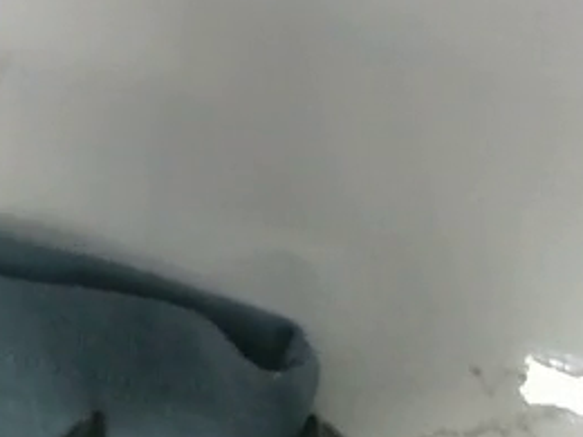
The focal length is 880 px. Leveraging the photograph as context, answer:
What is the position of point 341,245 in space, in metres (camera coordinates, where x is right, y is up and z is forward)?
(0.008, -0.004, 0.137)

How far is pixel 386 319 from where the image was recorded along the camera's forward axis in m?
0.140

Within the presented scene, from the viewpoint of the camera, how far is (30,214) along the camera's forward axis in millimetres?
144

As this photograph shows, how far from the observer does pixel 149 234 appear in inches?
5.57

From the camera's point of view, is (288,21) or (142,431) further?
(142,431)

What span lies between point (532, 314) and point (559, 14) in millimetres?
43

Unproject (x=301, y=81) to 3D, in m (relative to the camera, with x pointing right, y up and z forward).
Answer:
(0.001, 0.019, 0.130)

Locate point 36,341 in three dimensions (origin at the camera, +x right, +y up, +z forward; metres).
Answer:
(-0.044, -0.021, 0.148)

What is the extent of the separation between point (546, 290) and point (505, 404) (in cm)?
2.0

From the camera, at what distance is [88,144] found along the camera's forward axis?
0.138 metres

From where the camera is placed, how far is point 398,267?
0.137 metres

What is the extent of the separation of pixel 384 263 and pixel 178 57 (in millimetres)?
44

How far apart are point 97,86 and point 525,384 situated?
0.266ft

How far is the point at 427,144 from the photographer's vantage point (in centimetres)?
13.0

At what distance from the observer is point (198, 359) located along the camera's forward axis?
14.3cm

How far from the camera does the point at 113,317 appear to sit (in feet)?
0.472

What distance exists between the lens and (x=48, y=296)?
14.5 cm

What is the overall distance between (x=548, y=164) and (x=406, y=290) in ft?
0.090

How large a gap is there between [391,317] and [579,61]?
4.6 centimetres
